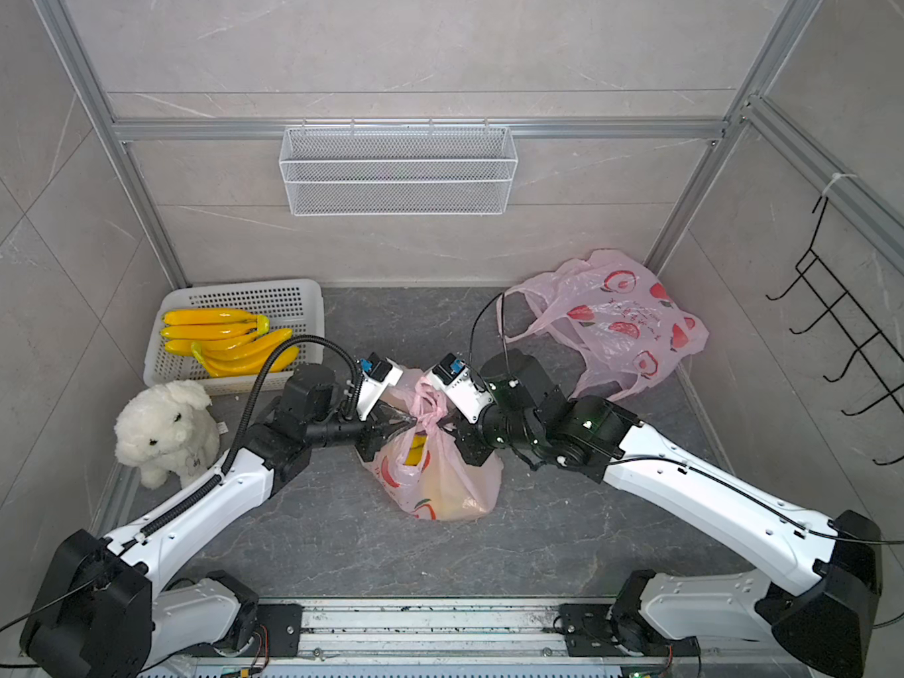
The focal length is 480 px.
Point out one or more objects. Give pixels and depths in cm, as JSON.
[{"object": "white wire mesh shelf", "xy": [336, 181], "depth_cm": 101.2}, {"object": "white plush toy", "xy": [166, 431], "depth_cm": 77.7}, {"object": "black wire hook rack", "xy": [877, 353], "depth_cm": 68.4}]
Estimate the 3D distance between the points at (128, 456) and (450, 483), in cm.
50.9
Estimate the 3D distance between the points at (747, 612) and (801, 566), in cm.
12.1
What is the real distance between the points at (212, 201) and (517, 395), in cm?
83.6
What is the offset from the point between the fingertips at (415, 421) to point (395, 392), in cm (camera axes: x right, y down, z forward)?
-3.1, -3.9, 4.1
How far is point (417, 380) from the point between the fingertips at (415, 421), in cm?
10.4
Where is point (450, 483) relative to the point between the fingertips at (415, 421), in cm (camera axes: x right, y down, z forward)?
5.6, 10.0, 0.7
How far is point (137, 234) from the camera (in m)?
1.086
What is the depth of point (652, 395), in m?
1.031
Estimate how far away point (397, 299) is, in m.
1.207
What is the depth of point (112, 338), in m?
0.977
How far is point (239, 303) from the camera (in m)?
1.116
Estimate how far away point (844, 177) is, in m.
0.707
